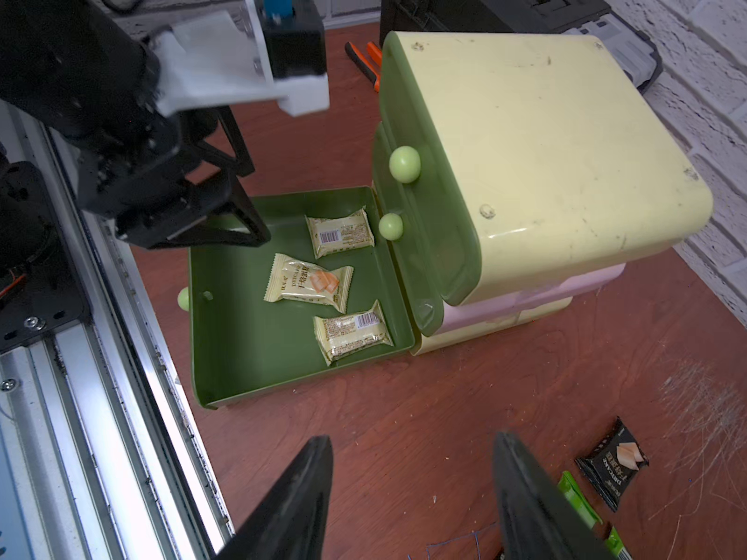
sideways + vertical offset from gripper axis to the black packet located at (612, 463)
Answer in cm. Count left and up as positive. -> -21.8, -24.5
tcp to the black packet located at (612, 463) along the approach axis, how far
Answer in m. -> 0.167
